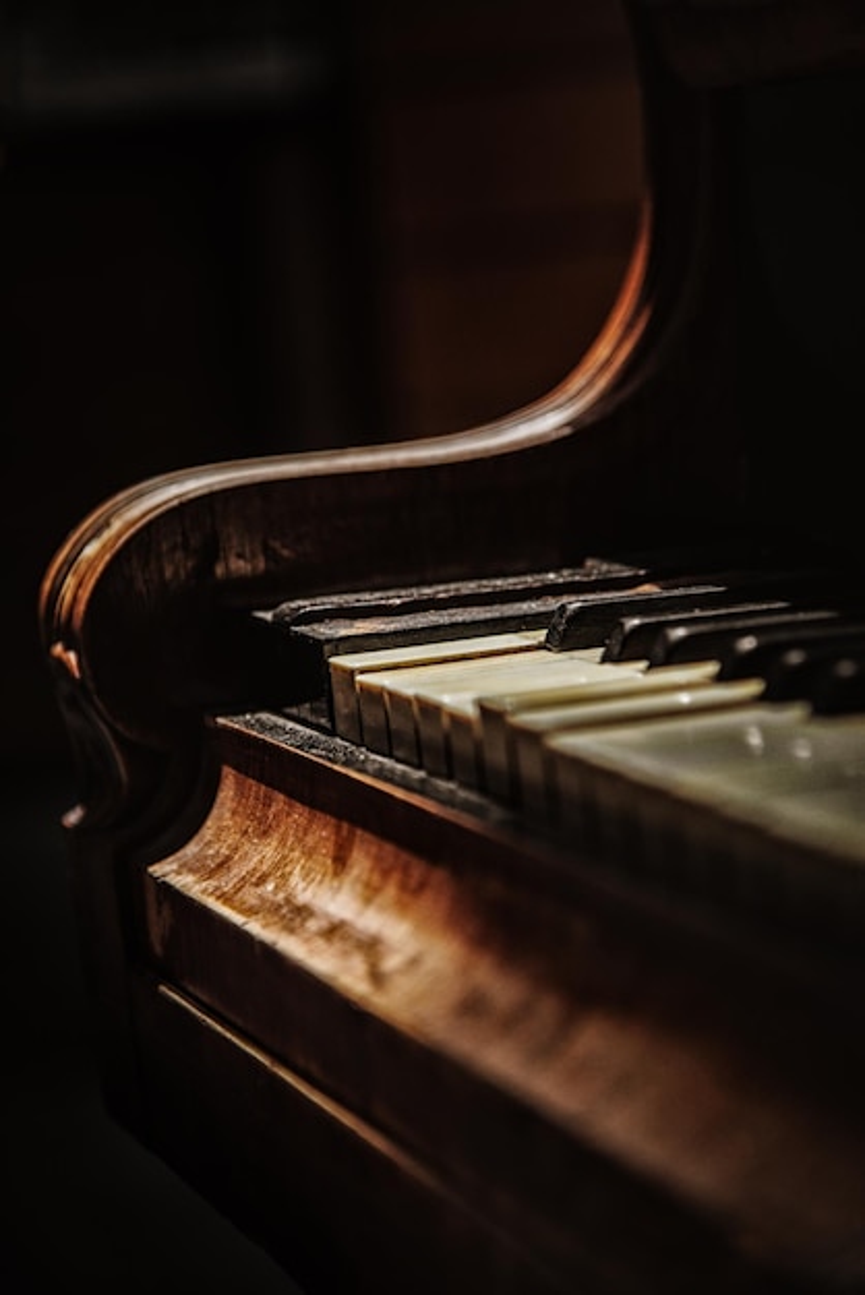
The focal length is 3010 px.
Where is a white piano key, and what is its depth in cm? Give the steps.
Location: (601, 718)
Opposite edges: (514, 764), (760, 679)
Span in the image = sqrt((760 - 514)**2 + (764 - 679)**2) = 260 px
True span ~ 5.3 cm
Distance = focal length * true span / span in the image = 3010 * 5.3 / 260 = 61.4 cm
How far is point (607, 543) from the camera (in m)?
0.789
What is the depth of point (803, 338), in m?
0.767
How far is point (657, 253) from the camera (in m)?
0.792
